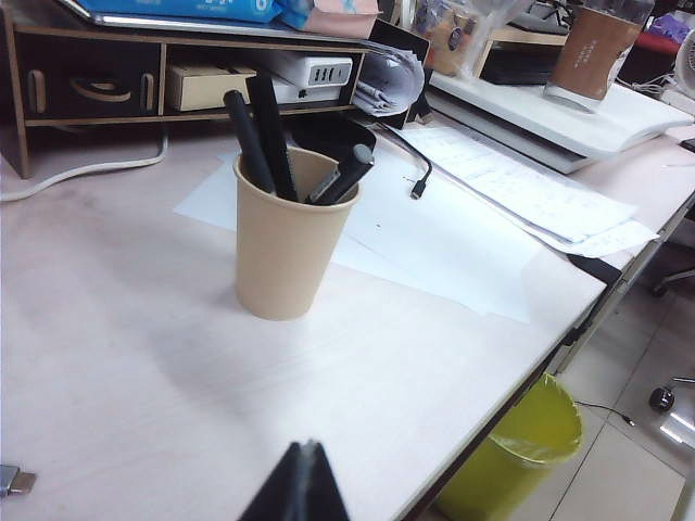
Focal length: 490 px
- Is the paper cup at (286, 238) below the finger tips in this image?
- No.
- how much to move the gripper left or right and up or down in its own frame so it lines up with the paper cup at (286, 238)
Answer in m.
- You'd move 0.032 metres to the left and 0.042 metres down.
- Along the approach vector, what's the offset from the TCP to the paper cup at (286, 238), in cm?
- 18.1 centimetres or so.
